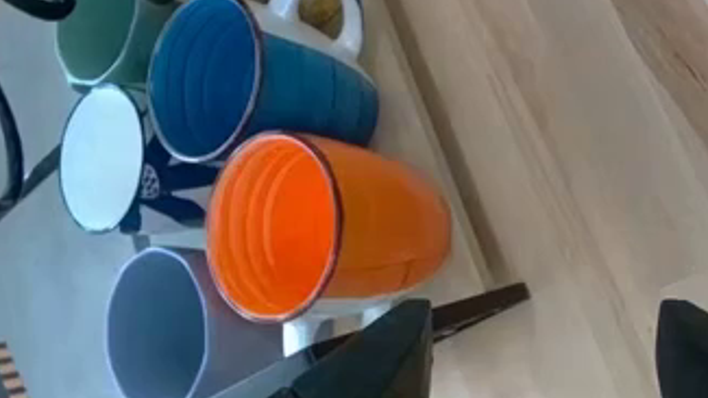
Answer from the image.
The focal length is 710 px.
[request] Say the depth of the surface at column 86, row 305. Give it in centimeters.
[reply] The range from the camera to the surface at column 86, row 305 is 197.5cm.
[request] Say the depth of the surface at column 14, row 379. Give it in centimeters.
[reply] The range from the camera to the surface at column 14, row 379 is 219.6cm.
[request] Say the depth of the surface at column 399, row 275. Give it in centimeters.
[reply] The range from the camera to the surface at column 399, row 275 is 34.8cm.
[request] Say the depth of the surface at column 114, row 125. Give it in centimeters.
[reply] The range from the camera to the surface at column 114, row 125 is 40.6cm.
